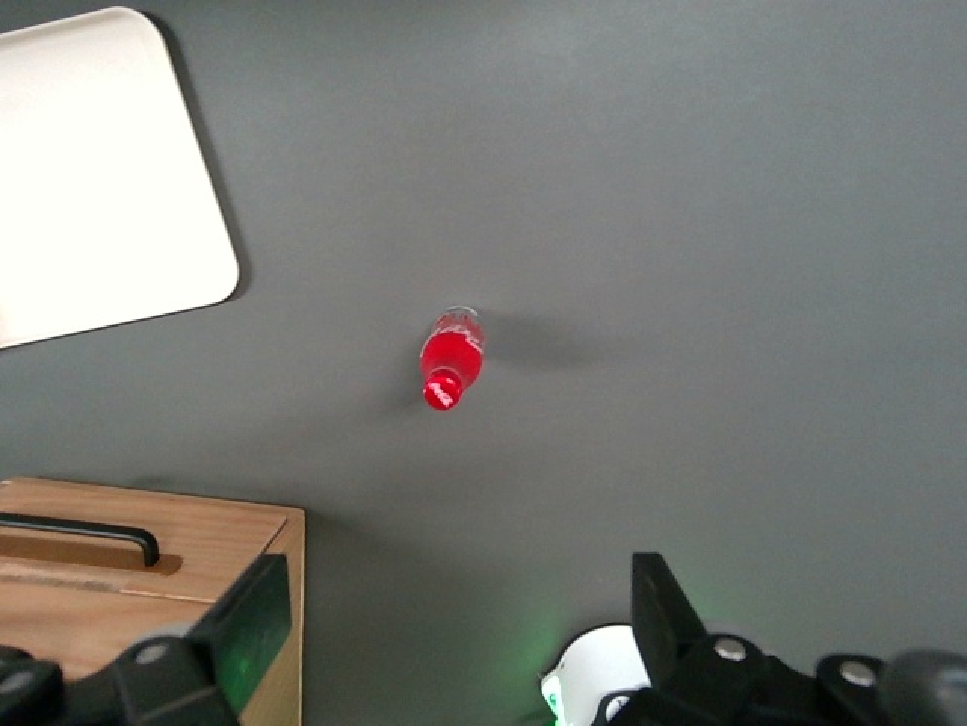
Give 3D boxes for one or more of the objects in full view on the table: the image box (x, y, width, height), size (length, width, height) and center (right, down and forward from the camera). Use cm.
- red bottle: [420, 306, 64, 105], [5.0, 4.9, 15.5], [-2.6, -1.1, 51.1] cm

